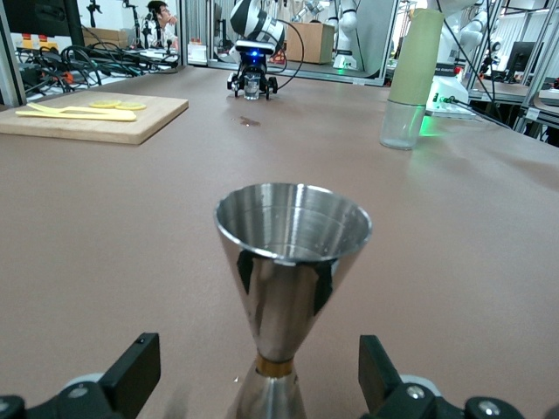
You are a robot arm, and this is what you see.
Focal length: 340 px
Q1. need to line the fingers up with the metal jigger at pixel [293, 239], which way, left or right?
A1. Right.

